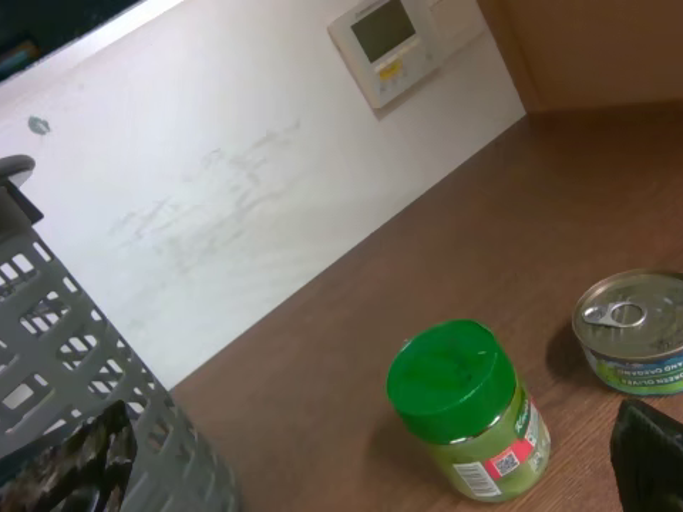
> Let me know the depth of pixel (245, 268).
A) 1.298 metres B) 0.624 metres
B) 0.624 metres
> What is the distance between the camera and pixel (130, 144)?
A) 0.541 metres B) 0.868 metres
A) 0.541 metres
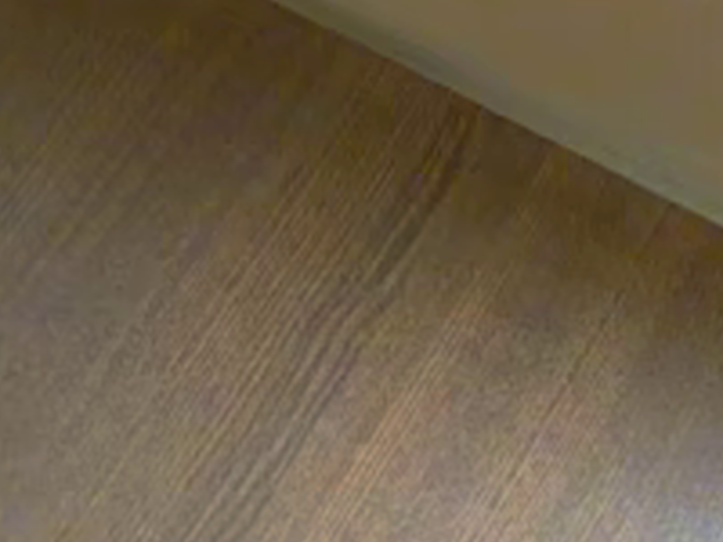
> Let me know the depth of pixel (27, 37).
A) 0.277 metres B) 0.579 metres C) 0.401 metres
B) 0.579 metres
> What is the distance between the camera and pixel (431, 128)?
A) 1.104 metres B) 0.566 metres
B) 0.566 metres
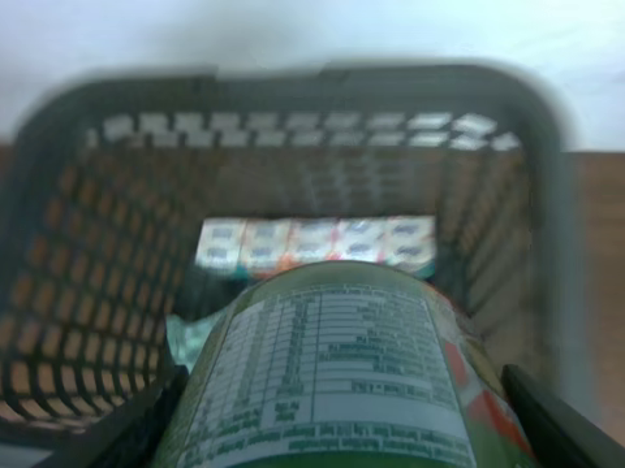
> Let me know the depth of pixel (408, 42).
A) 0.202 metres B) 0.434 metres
B) 0.434 metres
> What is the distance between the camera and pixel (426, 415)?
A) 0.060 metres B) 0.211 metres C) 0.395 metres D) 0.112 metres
A) 0.060 metres
